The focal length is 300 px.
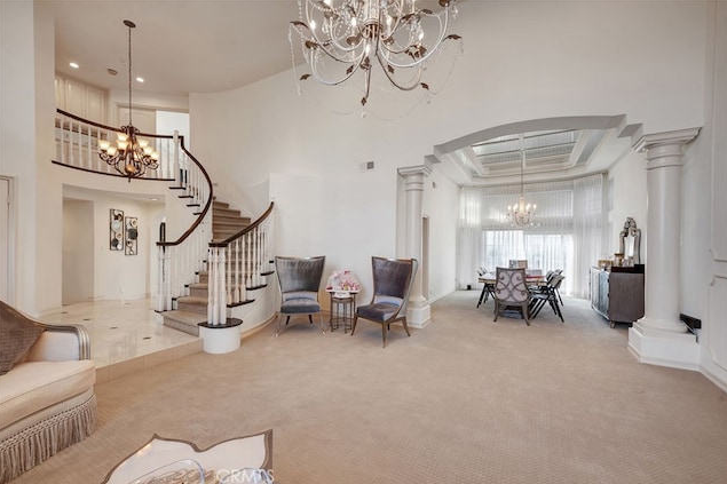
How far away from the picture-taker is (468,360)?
3.53 m

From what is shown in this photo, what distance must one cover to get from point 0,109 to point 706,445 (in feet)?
27.0

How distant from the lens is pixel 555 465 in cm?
185

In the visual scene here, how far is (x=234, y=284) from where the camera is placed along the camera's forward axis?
4776 mm

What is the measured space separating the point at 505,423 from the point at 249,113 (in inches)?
294

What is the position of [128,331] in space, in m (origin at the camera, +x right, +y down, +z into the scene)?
(-3.22, 1.22, 4.14)

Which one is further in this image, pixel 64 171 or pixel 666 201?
pixel 64 171

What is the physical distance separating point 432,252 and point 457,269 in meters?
2.75

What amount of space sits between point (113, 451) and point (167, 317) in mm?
2699

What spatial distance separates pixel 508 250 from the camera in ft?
29.7

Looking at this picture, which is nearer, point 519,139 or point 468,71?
point 468,71

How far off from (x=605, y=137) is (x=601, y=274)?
258cm

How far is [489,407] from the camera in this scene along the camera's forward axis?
250 centimetres

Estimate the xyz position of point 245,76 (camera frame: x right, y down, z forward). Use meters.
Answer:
(-2.62, -3.69, 6.72)

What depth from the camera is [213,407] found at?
8.06 feet

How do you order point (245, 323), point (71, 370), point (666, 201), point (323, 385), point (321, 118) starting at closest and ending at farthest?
point (71, 370) → point (323, 385) → point (666, 201) → point (245, 323) → point (321, 118)

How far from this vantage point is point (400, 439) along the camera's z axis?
2.07 m

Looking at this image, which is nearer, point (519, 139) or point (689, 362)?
point (689, 362)

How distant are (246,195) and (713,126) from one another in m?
7.47

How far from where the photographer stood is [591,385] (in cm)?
291

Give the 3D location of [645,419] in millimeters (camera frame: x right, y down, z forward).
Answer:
(2169, 1365, 2331)

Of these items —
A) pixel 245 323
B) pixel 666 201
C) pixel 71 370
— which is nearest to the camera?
pixel 71 370

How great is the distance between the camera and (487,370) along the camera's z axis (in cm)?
327
